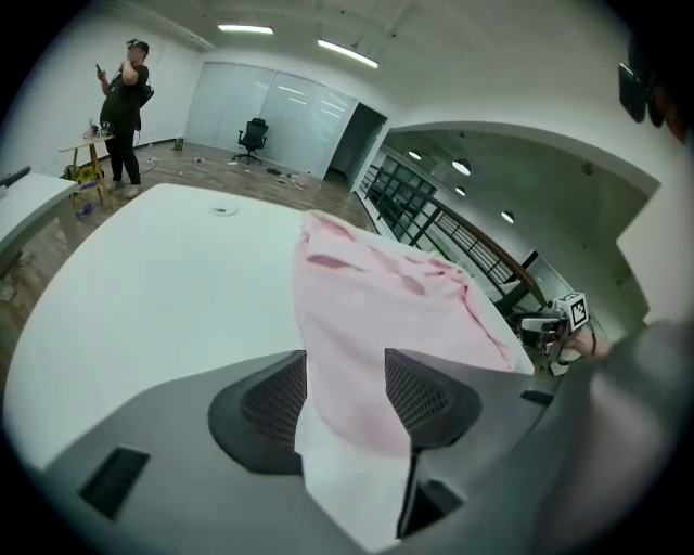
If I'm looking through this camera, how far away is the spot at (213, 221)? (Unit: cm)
Approximately 21.8 cm.
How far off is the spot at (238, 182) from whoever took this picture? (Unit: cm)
The depth is 203.2 cm.
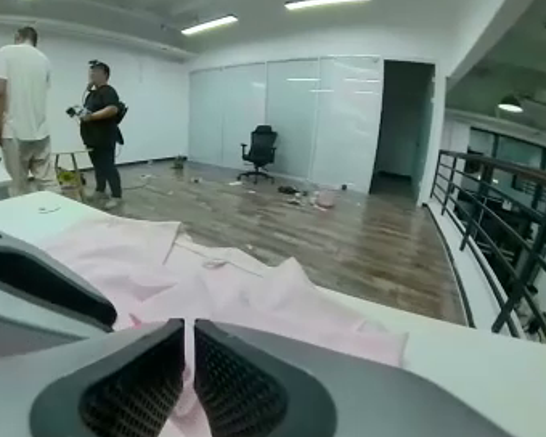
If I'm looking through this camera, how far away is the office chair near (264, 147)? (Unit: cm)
Approximately 468.8 cm.
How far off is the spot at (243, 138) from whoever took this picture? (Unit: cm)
The depth is 541.3 cm.
